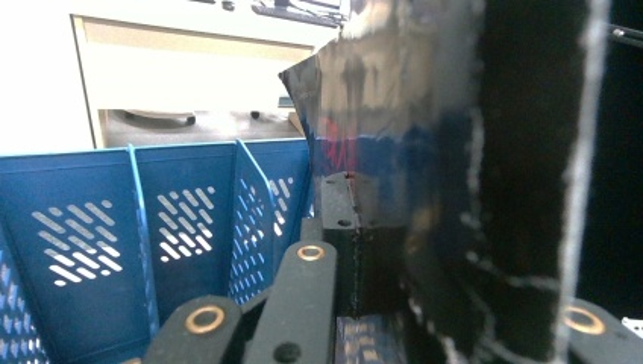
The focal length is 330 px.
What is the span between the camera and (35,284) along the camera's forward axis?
26.3 cm

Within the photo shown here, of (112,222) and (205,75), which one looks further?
(205,75)

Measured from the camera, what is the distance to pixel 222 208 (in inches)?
12.59

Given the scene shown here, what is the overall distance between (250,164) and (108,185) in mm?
109

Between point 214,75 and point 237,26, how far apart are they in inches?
9.18

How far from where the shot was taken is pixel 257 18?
4.945ft

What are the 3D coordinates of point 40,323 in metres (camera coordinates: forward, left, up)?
(0.277, 0.239, -0.120)

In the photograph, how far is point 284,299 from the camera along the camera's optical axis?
0.197ft

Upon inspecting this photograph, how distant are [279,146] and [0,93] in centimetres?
141.1

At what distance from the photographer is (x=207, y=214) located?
316mm

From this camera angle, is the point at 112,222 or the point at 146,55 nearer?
the point at 112,222

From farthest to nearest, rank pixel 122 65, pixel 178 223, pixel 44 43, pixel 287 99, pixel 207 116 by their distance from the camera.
pixel 207 116
pixel 287 99
pixel 122 65
pixel 44 43
pixel 178 223

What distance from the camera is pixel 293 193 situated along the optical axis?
356 millimetres

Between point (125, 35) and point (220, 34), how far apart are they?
1.169 feet

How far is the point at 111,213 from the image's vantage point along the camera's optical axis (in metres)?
0.264

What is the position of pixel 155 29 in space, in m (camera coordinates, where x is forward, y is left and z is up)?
(1.267, 0.645, 0.592)

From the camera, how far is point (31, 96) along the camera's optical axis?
47.23 inches
